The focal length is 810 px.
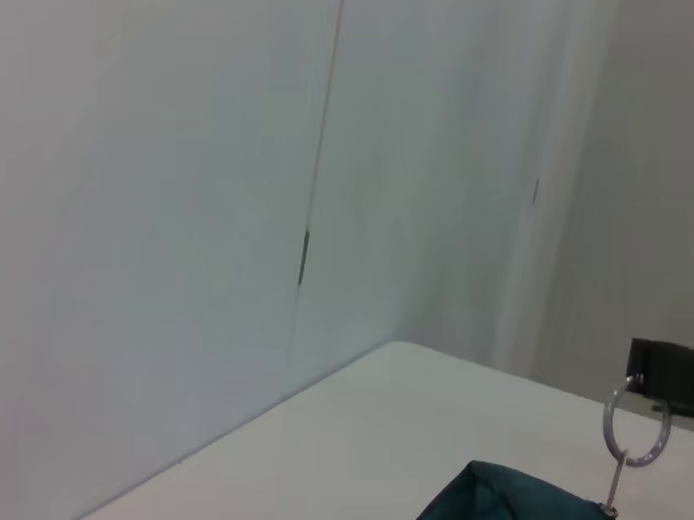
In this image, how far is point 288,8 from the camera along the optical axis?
0.519 metres

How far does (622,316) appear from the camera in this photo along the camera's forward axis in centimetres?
160.4

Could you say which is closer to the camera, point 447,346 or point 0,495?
point 0,495

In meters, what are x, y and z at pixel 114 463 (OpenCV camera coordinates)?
(-0.137, 0.119, 0.481)

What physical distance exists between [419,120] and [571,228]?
0.932 metres

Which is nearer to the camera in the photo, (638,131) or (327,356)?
(327,356)

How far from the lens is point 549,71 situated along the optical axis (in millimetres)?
1161

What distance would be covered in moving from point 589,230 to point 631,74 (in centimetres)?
30.5

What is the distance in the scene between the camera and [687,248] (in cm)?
154.0

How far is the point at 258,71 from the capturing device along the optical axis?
50.6 centimetres

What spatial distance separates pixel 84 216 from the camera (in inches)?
15.89

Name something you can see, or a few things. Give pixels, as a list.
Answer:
- ring (635, 428)

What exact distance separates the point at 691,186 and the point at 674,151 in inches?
2.83

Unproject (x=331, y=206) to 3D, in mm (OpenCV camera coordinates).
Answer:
(-12, -43, 647)

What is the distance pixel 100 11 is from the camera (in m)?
0.376

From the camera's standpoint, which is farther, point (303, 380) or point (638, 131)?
point (638, 131)

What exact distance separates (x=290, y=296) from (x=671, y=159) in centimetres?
113.7

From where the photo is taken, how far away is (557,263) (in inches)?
64.48
